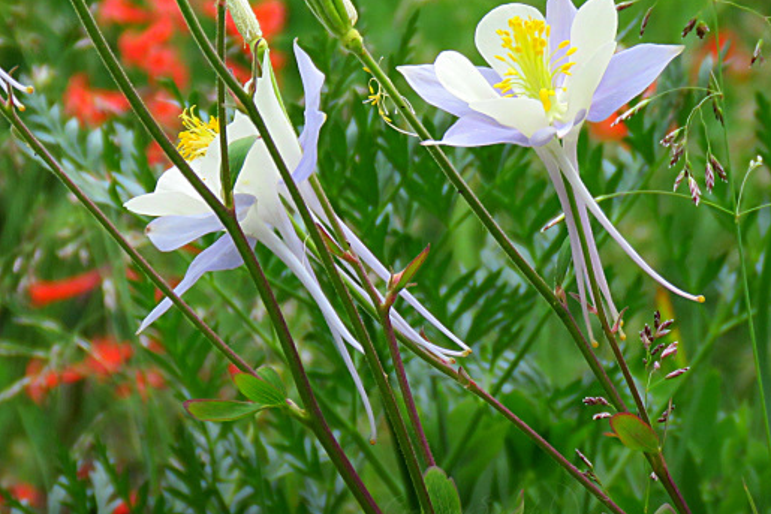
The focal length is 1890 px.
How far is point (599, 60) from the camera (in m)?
0.416
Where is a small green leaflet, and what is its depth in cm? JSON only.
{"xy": [220, 409], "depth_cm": 41.7}
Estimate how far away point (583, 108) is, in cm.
41.8
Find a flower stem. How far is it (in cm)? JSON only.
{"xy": [210, 204], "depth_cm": 39.9}
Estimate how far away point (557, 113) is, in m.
0.425
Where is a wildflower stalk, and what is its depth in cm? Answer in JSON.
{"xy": [259, 123], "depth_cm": 38.8}
